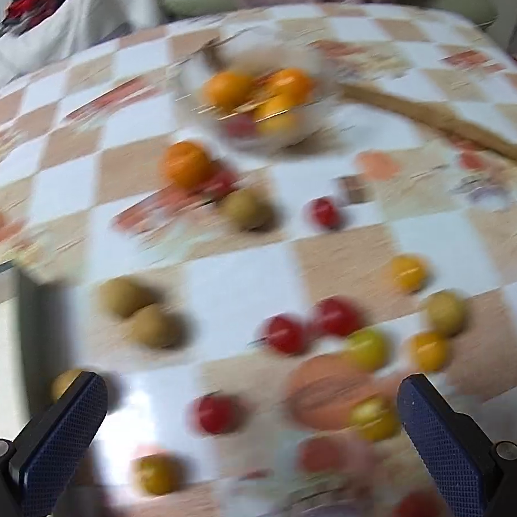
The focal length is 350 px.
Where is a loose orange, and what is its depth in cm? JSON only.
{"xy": [185, 164], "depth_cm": 21.3}
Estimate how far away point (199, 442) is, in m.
0.163
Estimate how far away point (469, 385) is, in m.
0.162
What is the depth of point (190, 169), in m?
0.214
